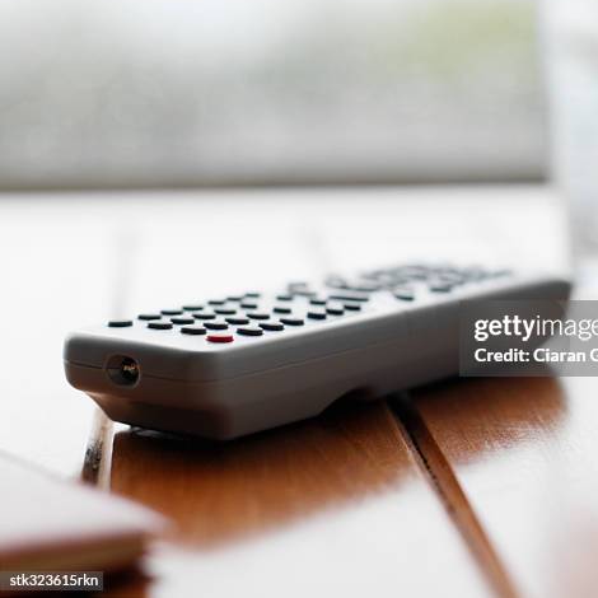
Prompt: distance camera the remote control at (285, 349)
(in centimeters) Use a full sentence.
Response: The camera sees the remote control at (285, 349) at a depth of 53.2 centimeters.

